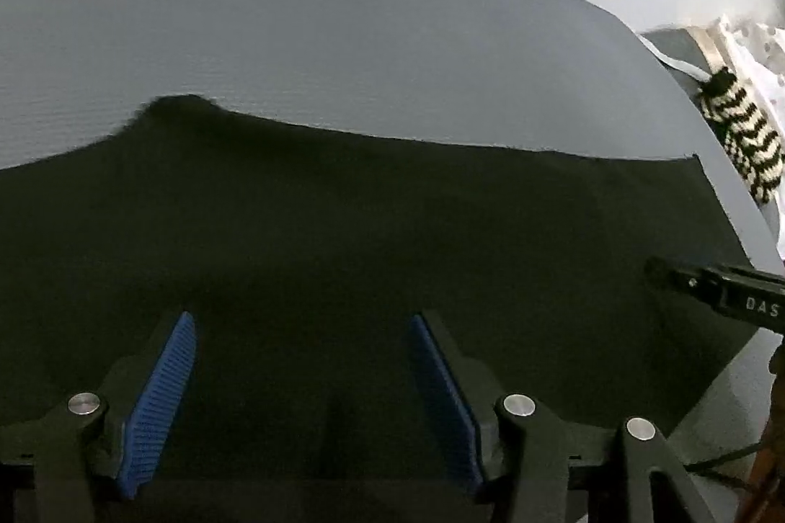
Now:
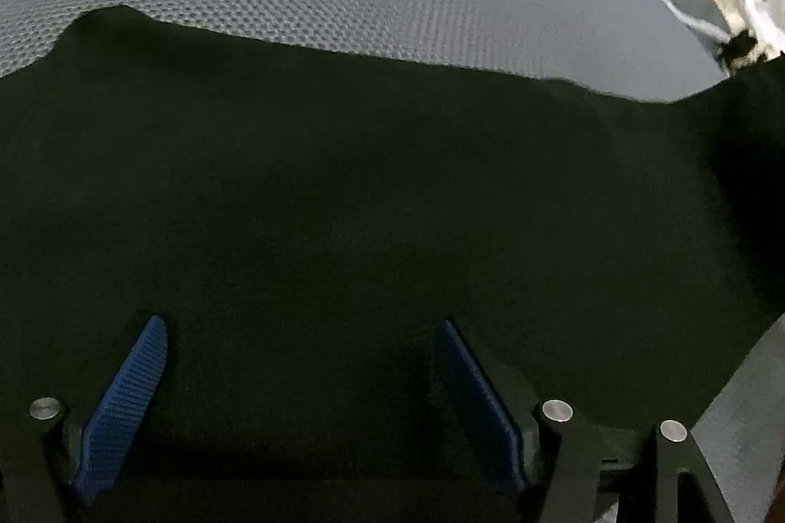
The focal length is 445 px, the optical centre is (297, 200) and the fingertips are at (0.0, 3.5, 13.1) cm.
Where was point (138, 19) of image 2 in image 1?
[209, 105]
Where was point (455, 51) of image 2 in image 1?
[463, 123]
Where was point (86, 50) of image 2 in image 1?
[163, 131]
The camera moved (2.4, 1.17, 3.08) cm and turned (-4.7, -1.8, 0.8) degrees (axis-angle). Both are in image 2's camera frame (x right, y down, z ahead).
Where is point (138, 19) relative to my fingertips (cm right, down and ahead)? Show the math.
Same point in image 1: (209, 105)
Lens distortion: too large to triangulate
Depth ≈ 15.9 cm
Right of the camera ≈ -6.3 cm
Down from the camera ≈ -7.2 cm
Offset = (right, down, depth) − fingertips = (-6.3, -7.2, 15.9) − (0.0, 3.5, 13.1) = (-6.3, -10.7, 2.8) cm
Between the fingers? no
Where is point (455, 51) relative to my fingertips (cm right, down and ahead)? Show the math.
Same point in image 1: (463, 123)
Lens distortion: too large to triangulate
Depth ≈ 23.4 cm
Right of the camera ≈ 9.1 cm
Down from the camera ≈ -8.5 cm
Offset = (right, down, depth) − fingertips = (9.1, -8.5, 23.4) − (0.0, 3.5, 13.1) = (9.1, -12.0, 10.3) cm
Between the fingers? no
